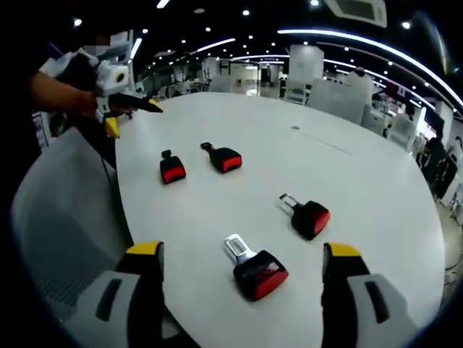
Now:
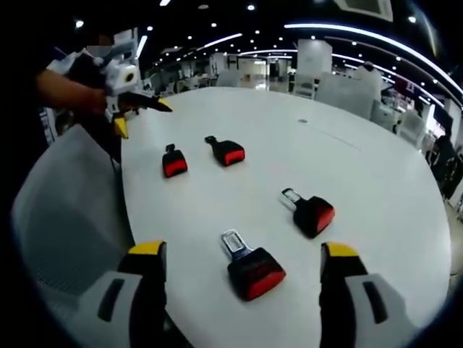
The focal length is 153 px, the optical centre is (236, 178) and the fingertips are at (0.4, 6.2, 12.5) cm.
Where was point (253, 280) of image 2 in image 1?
[258, 281]
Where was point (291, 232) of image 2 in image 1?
[290, 235]
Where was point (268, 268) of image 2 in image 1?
[271, 269]
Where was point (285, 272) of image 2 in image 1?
[288, 273]
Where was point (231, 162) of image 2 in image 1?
[229, 168]
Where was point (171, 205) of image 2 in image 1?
[171, 211]
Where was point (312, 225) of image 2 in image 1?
[309, 228]
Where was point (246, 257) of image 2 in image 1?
[250, 259]
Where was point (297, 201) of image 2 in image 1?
[294, 206]
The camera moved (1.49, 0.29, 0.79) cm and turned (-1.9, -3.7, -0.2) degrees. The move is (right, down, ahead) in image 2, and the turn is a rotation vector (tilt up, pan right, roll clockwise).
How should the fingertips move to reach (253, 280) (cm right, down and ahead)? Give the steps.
Match in image 1: (258, 281)
Lens distortion: too large to triangulate
Estimated depth ≈ 12.3 cm
Right of the camera ≈ 1.7 cm
Down from the camera ≈ 9.8 cm
Offset = (right, down, depth) - fingertips = (1.7, 9.8, 12.3) - (0.4, 6.2, 12.5) = (1.3, 3.6, -0.2) cm
Between the fingers? no
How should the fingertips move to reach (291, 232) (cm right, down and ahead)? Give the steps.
Match in image 1: (290, 235)
Lens distortion: small
Corrected for the turn = (290, 235) rotated by (1.9, 3.7, 0.2) degrees = (300, 231)
Shift in x = 300 - 291 = 9 px, too small to triangulate
Estimated depth ≈ 19.0 cm
Right of the camera ≈ 7.6 cm
Down from the camera ≈ 7.3 cm
Offset = (right, down, depth) - fingertips = (7.6, 7.3, 19.0) - (0.4, 6.2, 12.5) = (7.2, 1.1, 6.5) cm
Between the fingers? no
